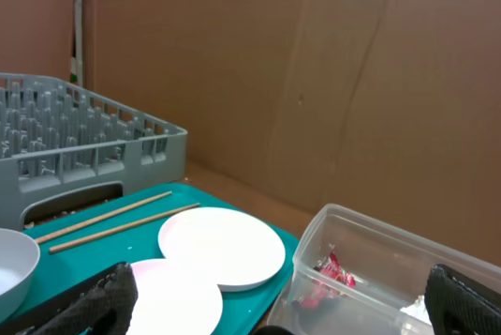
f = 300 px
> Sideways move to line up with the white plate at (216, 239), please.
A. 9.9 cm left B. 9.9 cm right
A. 9.9 cm left
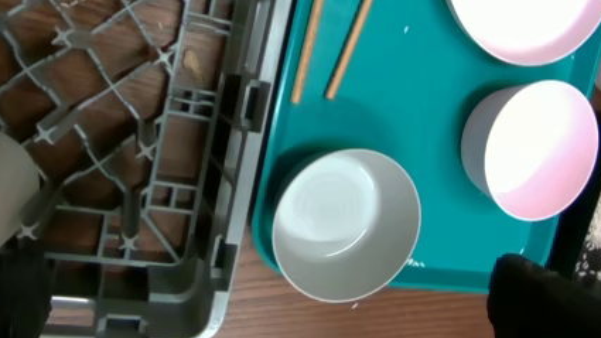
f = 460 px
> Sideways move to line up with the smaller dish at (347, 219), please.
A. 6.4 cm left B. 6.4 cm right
B. 6.4 cm right
